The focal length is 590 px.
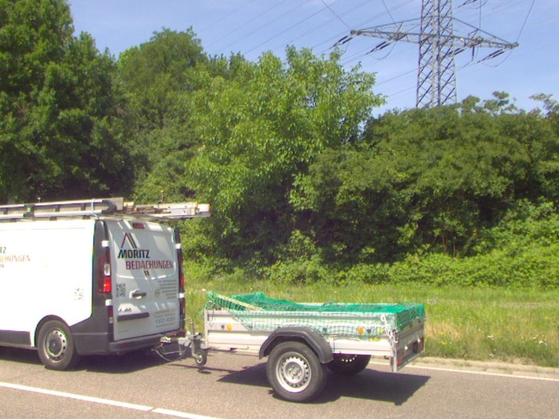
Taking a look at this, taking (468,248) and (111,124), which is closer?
(468,248)

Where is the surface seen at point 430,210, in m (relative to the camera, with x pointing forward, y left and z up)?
(19.23, -4.61, -0.04)

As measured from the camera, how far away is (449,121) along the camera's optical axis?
75.9 ft

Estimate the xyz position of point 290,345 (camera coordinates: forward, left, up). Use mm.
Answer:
(5967, -105, -1315)

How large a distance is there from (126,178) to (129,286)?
65.4 ft

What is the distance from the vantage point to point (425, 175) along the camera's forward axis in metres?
18.4

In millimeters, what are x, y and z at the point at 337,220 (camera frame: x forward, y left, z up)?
(19265, -1789, -371)

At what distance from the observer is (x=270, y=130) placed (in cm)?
1979

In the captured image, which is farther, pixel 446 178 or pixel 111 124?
pixel 111 124

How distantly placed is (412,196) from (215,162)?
6981 millimetres

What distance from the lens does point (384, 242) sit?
61.0 feet

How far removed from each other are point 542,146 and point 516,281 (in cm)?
488

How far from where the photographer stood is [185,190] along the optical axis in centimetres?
2574

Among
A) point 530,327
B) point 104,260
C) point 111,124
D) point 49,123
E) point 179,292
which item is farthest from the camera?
point 111,124

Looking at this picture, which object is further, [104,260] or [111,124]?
[111,124]

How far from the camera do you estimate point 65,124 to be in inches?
924

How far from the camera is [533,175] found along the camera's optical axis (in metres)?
20.0

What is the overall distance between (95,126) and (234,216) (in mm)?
7428

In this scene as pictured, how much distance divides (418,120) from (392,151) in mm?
1748

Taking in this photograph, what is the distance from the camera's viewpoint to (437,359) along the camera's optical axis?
8534 millimetres

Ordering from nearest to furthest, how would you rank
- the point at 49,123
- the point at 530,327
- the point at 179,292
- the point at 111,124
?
the point at 179,292 → the point at 530,327 → the point at 49,123 → the point at 111,124

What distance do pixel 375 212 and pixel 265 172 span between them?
11.7ft

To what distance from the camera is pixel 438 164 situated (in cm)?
1943
